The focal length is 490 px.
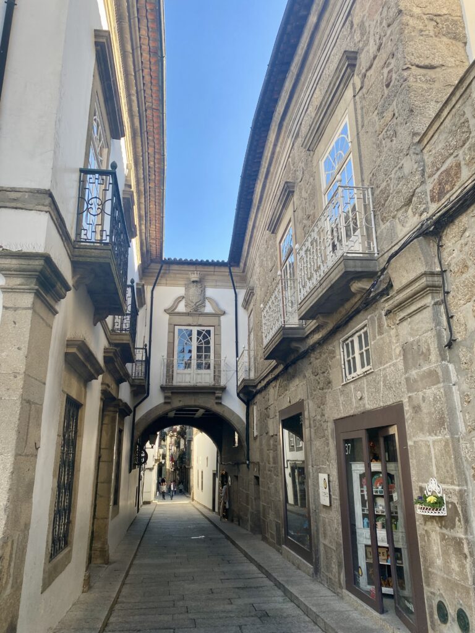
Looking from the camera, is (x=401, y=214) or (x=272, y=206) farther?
(x=272, y=206)

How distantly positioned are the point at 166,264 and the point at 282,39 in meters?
8.17

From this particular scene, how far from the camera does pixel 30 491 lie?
12.0 feet

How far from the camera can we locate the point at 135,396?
43.1ft

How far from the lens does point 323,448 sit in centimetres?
657

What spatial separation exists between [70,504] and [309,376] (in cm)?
366

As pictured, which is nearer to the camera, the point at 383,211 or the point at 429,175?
the point at 429,175

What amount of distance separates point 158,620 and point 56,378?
3101 mm

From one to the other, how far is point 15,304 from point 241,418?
10.4m

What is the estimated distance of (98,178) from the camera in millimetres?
5234

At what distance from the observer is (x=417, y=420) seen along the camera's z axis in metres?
4.02

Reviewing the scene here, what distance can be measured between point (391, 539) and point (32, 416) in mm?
3457

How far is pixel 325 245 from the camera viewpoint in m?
5.65

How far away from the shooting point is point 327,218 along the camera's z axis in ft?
17.9

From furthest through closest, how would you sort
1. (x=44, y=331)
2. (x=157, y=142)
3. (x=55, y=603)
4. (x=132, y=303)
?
(x=157, y=142) → (x=132, y=303) → (x=55, y=603) → (x=44, y=331)

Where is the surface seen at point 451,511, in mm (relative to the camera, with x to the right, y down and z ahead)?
(1531, 1394, 3496)

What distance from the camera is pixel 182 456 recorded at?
4447cm

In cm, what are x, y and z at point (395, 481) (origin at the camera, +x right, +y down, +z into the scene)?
(152, 158, 470)

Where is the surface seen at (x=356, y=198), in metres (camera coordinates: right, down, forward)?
(1.27, -1.26, 5.20)

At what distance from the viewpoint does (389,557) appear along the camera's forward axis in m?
4.74

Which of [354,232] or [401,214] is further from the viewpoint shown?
[354,232]

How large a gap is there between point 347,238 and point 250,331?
312 inches

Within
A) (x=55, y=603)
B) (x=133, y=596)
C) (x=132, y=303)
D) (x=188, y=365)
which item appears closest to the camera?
(x=55, y=603)
